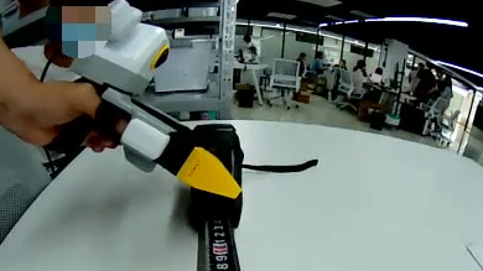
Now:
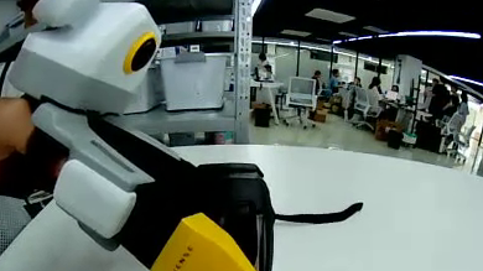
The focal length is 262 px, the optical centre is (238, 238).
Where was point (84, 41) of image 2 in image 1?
[130, 50]
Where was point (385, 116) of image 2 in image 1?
[369, 98]
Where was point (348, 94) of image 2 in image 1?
[332, 76]
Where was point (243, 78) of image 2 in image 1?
[227, 62]
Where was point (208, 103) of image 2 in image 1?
[194, 85]
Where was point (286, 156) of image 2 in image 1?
[267, 129]
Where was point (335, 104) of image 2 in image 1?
[319, 85]
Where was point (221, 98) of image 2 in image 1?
[206, 80]
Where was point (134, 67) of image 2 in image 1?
[155, 66]
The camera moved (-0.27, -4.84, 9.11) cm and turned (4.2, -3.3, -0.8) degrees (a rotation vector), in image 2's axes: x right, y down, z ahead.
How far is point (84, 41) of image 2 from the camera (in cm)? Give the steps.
In image 1: (130, 50)
Lens distortion: too large to triangulate
Estimated depth: about 7.6 cm
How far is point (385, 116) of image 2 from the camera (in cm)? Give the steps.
In image 1: (369, 98)
Lens distortion: too large to triangulate
Estimated depth: about 376.6 cm
